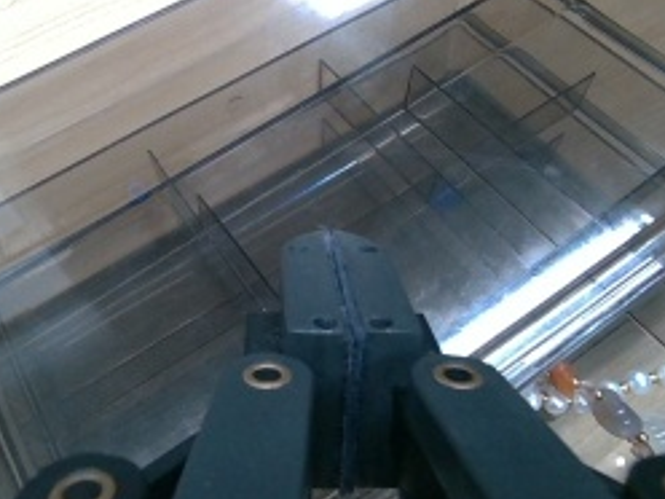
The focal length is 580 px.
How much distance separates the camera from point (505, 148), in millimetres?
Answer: 255 mm
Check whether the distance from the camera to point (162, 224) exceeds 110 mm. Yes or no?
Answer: Yes
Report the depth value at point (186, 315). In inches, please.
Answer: 8.2 in
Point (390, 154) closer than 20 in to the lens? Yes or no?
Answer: Yes
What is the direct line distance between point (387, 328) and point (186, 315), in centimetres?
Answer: 14.0 cm
